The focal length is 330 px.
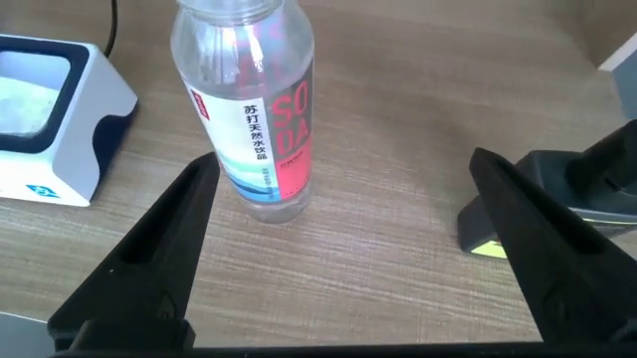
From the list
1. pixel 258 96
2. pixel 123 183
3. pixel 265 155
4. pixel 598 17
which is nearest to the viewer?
pixel 258 96

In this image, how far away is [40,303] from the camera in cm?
22.5

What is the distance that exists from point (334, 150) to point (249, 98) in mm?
169

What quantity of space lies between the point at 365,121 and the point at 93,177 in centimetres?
22.9

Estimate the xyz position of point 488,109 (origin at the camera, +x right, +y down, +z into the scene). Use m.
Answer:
(0.163, -0.066, 0.304)

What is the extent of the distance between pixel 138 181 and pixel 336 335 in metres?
0.199

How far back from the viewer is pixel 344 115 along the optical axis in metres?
0.298

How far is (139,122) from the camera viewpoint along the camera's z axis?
29.2 cm

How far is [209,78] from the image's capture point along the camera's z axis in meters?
0.112

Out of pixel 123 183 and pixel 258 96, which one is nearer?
pixel 258 96

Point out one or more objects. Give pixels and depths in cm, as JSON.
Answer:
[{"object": "bottle", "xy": [254, 109], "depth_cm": 12.4}]

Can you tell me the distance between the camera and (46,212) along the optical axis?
0.836 feet

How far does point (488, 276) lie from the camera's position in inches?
9.20

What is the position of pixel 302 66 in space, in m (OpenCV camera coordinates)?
(-0.005, -0.042, 0.121)

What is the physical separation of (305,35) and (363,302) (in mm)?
180

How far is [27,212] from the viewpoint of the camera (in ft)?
0.838

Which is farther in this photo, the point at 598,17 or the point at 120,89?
the point at 598,17

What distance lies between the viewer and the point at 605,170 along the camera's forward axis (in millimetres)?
143
